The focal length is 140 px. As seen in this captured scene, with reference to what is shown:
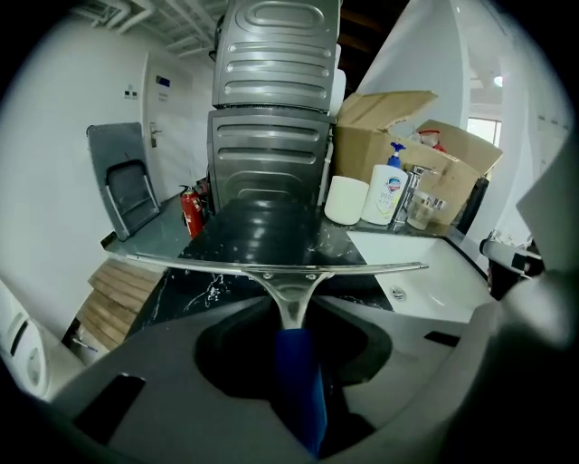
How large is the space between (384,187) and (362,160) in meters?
0.19

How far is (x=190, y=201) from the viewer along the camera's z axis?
788 millimetres

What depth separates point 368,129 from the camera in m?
0.34

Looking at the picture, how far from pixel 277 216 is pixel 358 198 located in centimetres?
18.3

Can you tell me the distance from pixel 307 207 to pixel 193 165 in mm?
2857

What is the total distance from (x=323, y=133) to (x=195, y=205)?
0.88m

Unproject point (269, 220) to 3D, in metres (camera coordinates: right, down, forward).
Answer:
(-0.042, -0.021, 0.278)

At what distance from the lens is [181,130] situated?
159.8cm

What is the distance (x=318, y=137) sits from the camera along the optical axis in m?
0.49

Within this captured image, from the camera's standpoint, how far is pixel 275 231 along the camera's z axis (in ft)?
0.81

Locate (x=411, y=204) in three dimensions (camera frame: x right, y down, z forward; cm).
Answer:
(35.8, -7.8, 32.2)

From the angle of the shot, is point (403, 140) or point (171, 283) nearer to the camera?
point (171, 283)

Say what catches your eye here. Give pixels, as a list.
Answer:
- blade [281,268]
- blue handle [298,381]

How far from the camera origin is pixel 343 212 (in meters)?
0.29

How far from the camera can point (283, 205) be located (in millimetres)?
354

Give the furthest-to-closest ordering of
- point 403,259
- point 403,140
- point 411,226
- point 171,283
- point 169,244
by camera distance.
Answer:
point 169,244, point 411,226, point 403,140, point 403,259, point 171,283

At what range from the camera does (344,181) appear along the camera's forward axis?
26.7 cm

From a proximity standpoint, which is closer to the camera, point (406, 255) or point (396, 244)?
point (406, 255)
